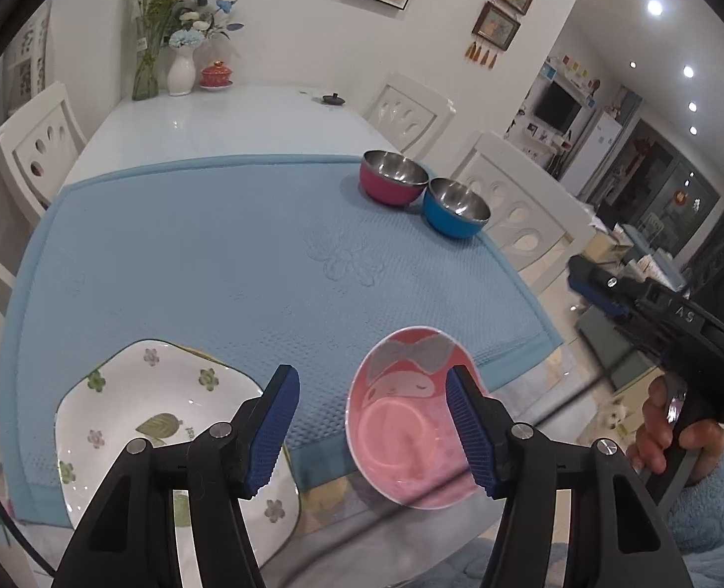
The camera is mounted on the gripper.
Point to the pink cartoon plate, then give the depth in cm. [399, 423], 26.1 centimetres
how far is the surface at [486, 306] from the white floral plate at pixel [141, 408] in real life 42.2 centimetres.
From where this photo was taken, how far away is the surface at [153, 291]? 27.1 centimetres.
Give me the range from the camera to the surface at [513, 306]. 42.8 centimetres.
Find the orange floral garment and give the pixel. I can't spot any orange floral garment.
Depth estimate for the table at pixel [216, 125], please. 56.6 centimetres.
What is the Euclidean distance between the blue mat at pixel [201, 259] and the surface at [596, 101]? 586.4 centimetres.
